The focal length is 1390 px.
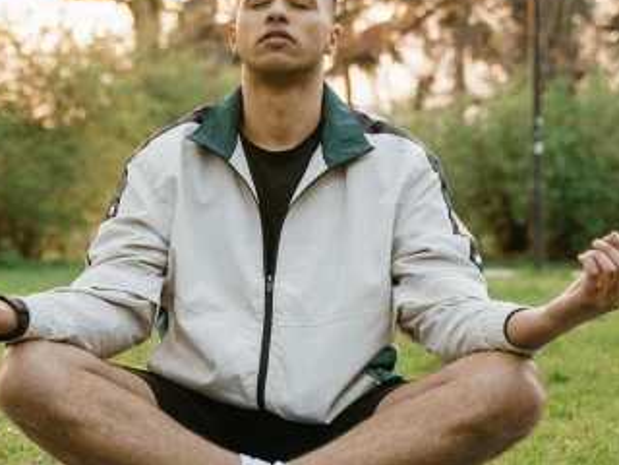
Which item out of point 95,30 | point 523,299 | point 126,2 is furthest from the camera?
point 126,2

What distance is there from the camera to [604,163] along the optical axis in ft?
65.8

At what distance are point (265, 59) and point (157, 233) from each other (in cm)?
60

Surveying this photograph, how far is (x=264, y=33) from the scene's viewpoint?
162 inches

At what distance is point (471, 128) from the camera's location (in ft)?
65.7

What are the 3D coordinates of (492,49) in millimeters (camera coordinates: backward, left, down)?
(-26985, -3507, -3517)

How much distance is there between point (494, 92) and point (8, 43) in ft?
23.6

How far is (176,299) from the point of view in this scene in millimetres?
4029

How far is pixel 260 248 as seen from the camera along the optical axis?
4.00 metres

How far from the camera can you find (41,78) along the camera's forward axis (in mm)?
18802

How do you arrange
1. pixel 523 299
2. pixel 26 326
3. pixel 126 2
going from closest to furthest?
pixel 26 326 < pixel 523 299 < pixel 126 2

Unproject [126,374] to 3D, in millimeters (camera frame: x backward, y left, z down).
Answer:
(-3925, 518, 403)

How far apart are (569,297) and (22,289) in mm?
11318

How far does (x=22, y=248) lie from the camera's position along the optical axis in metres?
19.1

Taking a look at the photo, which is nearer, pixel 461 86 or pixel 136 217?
pixel 136 217

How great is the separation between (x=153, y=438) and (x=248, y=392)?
12.9 inches

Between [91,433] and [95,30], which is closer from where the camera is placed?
[91,433]

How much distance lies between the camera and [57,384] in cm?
370

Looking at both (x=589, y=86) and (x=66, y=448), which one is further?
(x=589, y=86)

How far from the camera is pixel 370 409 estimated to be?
13.0 feet

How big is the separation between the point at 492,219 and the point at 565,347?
1155cm

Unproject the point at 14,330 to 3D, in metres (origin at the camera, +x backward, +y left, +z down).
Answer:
(-3.71, 0.79, 0.26)

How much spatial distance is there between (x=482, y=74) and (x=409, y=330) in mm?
23680
